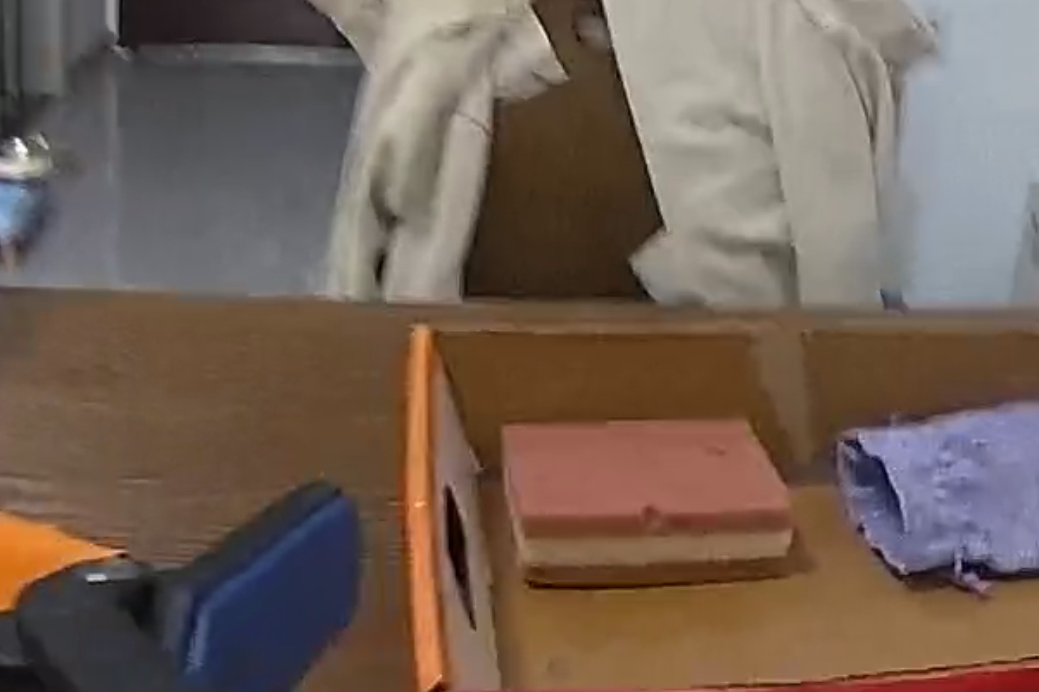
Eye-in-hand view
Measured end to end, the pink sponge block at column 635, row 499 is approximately 10.0 centimetres.
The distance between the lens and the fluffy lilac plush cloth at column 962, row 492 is 47.3 centimetres.
